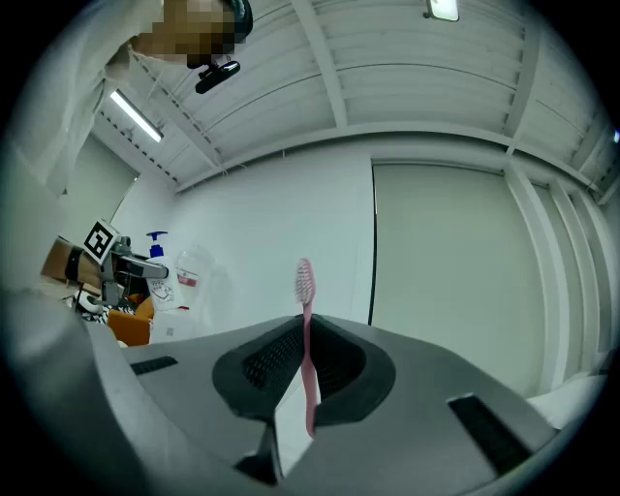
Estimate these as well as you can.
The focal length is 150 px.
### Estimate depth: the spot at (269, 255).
104.2 centimetres

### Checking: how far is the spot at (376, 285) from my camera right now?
85.7 centimetres

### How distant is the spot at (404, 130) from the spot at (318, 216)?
118.9 centimetres

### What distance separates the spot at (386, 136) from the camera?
121.1 centimetres

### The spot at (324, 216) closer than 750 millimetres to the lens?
No

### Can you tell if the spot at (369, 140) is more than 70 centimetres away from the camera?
Yes

